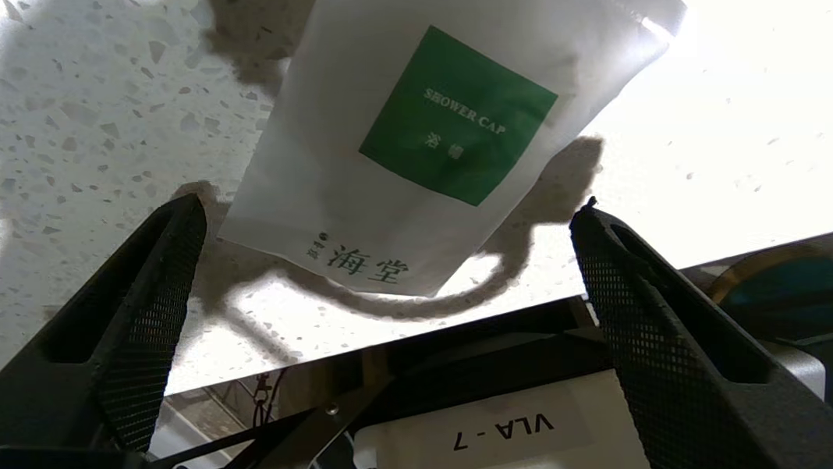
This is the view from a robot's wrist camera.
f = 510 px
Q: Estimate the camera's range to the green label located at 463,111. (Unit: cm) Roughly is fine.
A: 10
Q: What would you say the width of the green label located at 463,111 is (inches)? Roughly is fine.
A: 1
